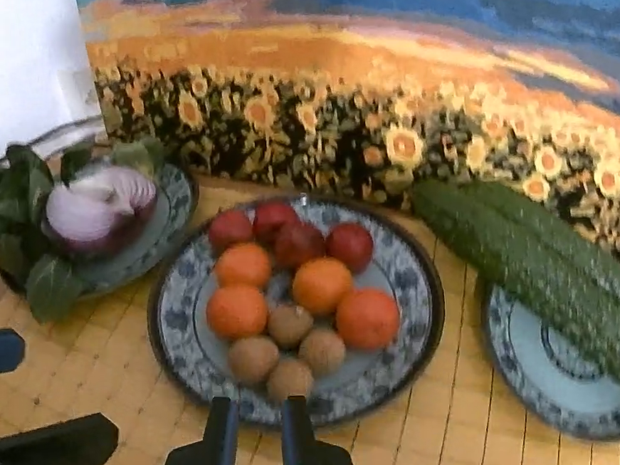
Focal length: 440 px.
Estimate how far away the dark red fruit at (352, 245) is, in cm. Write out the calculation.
True size ~ 3.1 cm
Opposite edges: (331, 230), (371, 259)
Size in pixels = sqrt((371 - 331)**2 + (259 - 230)**2) = 49 px
Depth = focal length * true size / size in pixels = 440 * 3.1 / 49 = 27.8 cm
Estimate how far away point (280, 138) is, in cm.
32.1
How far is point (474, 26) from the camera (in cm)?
20.4
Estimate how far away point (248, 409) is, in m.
0.222
